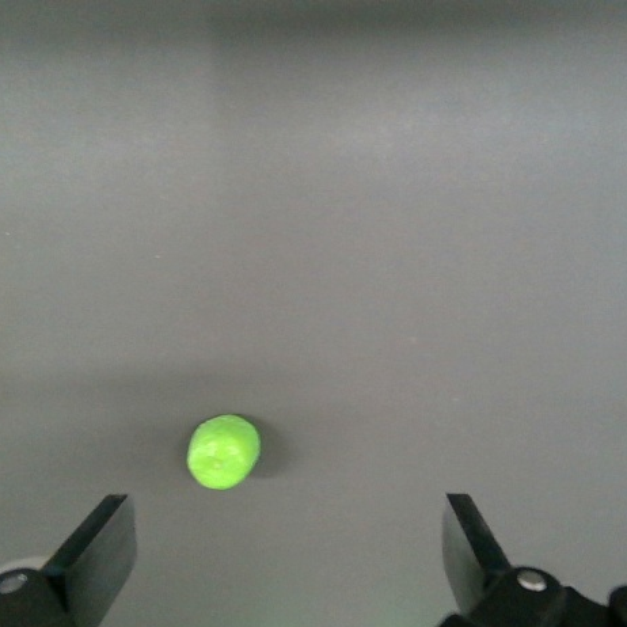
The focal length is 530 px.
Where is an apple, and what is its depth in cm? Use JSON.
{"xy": [224, 451], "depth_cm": 53.8}
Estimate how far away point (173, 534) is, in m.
0.637
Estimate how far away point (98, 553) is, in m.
0.127
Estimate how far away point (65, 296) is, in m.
0.576
